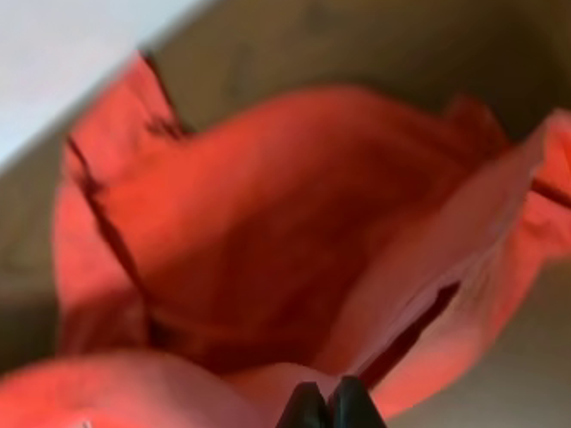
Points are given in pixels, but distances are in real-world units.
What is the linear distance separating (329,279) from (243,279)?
0.080m

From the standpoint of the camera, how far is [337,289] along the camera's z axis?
424mm

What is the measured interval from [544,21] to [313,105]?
6.95 inches

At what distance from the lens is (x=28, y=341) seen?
598 mm

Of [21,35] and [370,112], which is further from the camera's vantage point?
[21,35]

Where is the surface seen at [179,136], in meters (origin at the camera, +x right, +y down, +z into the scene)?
(-0.093, -0.069, 0.508)

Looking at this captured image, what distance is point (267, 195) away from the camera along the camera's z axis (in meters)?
0.462

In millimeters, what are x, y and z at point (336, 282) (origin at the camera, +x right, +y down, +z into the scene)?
(40, 53, 426)

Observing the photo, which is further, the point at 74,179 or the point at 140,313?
the point at 74,179

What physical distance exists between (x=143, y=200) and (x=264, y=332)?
173 millimetres

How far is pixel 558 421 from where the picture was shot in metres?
0.348

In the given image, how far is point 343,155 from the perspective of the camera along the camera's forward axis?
432 millimetres

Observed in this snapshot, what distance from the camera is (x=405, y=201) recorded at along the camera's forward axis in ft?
1.325

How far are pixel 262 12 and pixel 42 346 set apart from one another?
0.399 m

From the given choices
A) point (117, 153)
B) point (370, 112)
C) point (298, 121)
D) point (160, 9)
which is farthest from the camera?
point (117, 153)

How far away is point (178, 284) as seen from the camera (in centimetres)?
50.3

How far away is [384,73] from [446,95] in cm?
5.2

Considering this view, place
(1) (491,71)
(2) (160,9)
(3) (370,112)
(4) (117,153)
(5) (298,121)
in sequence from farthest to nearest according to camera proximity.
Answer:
(4) (117,153) → (2) (160,9) → (5) (298,121) → (3) (370,112) → (1) (491,71)

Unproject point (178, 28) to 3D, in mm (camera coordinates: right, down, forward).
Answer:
(-97, -169, 518)

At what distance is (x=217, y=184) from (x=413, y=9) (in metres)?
0.213

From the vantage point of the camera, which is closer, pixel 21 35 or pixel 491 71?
pixel 491 71

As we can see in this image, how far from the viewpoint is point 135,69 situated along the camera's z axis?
1.755ft

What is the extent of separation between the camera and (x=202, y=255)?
0.492 m
